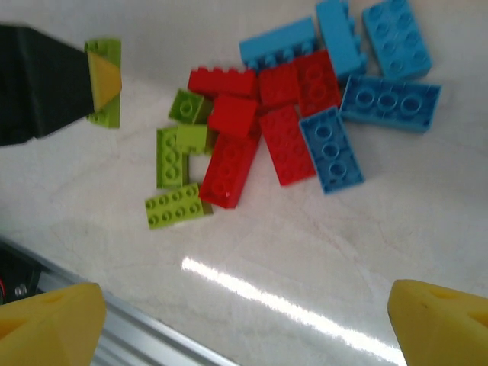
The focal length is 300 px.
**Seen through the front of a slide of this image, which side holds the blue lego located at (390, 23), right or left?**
right

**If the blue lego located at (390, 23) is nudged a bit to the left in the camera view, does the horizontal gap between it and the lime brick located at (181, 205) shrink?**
yes

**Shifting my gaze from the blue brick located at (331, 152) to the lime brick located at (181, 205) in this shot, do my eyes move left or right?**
left

